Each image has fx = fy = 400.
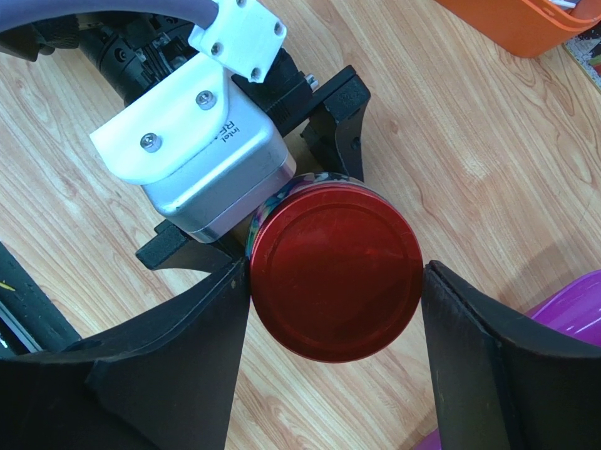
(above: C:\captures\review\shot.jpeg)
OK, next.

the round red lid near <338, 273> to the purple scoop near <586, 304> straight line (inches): 8.0
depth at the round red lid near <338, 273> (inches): 5.5
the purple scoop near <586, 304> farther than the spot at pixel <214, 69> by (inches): 4.9
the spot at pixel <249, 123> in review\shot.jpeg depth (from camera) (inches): 4.6
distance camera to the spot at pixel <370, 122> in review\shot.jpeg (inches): 10.9
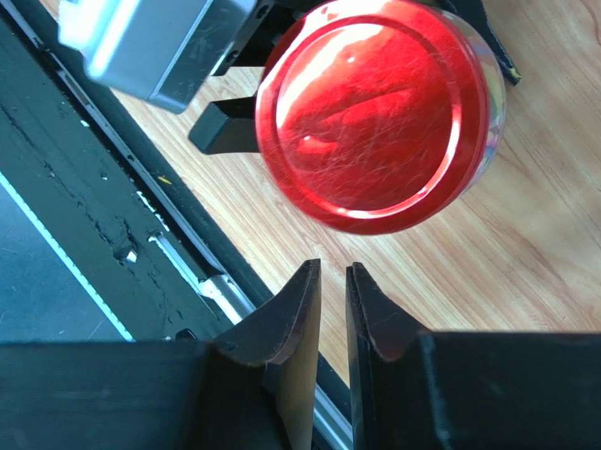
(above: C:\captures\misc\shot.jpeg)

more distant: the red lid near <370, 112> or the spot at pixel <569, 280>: spot at pixel <569, 280>
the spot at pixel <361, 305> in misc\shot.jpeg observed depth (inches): 3.9
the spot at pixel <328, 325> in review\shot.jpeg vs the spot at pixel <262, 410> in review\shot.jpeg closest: spot at pixel <328, 325> in review\shot.jpeg
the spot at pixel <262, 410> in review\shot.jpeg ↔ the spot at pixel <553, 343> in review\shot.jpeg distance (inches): 10.4
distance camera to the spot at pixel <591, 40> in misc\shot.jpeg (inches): 7.0
